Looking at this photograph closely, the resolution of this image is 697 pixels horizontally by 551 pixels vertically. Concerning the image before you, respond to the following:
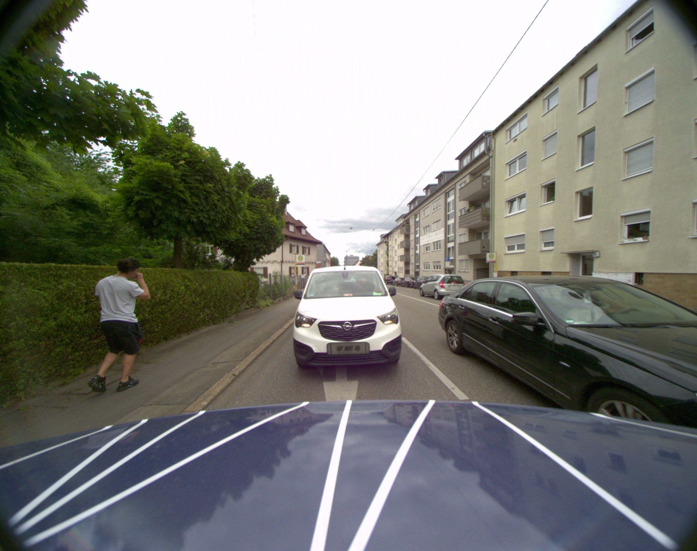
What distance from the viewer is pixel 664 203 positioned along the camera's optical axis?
32.3 ft

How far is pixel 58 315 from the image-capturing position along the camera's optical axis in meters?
3.16

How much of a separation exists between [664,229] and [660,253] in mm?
954

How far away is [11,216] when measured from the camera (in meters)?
6.45

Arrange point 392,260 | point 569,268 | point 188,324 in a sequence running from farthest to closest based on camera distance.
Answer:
point 392,260 → point 569,268 → point 188,324

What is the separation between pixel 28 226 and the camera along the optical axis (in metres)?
6.65

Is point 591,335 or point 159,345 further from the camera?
point 159,345

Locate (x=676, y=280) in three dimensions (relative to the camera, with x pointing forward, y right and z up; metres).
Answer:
(9.52, 12.72, -0.10)

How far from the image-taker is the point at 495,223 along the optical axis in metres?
20.5

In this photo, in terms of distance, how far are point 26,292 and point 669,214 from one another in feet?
59.2

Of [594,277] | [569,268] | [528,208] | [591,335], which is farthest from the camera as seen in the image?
[528,208]

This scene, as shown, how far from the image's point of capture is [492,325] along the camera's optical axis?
312 cm

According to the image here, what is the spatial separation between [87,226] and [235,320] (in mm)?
5515

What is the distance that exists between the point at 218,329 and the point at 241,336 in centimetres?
117

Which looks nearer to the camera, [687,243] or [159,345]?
[159,345]

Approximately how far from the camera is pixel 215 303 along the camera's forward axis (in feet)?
23.0

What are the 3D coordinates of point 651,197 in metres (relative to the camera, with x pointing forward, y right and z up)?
(10.23, 12.60, 3.35)

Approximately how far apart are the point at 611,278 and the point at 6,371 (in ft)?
61.2

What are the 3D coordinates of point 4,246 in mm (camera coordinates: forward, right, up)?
(7013, -9889, 916)

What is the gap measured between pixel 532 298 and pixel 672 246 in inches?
470

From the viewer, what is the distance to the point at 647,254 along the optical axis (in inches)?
408

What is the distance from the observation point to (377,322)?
3671mm
